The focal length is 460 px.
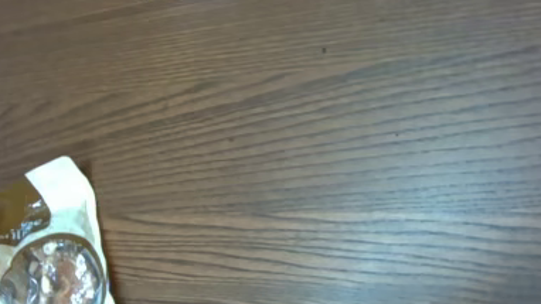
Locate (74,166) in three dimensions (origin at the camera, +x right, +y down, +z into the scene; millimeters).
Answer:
(-189, 14, 446)

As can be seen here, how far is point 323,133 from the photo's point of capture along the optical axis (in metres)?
0.373

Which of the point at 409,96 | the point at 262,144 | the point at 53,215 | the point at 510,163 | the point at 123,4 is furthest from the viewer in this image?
the point at 123,4

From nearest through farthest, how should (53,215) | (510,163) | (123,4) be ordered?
1. (510,163)
2. (53,215)
3. (123,4)

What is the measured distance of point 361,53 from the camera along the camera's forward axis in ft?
1.241

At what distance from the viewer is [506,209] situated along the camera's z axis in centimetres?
31.4

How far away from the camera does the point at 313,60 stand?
392 mm

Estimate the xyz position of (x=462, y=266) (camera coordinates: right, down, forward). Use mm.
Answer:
(134, 80, 315)

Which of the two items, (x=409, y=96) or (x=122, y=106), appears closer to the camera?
(x=409, y=96)

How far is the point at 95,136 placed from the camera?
0.454 meters

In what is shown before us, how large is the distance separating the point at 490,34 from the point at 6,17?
517mm

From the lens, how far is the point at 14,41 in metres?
0.526

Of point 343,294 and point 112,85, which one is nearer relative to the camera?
point 343,294

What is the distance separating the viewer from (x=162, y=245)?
1.315ft

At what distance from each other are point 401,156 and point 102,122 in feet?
0.942

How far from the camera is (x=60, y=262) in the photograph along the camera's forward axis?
0.406 metres

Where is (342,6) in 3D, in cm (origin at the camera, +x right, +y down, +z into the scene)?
(6.1, -12.4, 39.4)

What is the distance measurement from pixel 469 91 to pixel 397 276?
148 mm

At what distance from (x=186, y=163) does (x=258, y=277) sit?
0.121m

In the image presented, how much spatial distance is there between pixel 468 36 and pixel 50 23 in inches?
16.89

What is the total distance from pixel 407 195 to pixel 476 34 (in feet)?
0.444

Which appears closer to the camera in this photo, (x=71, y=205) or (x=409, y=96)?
(x=409, y=96)

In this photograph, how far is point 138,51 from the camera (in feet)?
1.510
